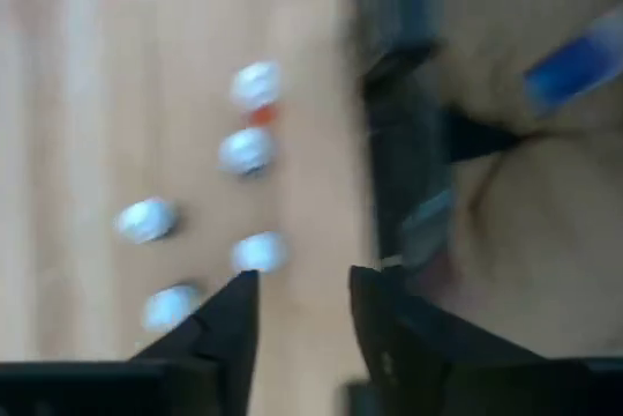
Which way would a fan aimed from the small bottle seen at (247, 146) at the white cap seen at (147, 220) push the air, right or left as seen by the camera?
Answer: left
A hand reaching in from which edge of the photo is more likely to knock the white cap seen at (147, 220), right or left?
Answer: left
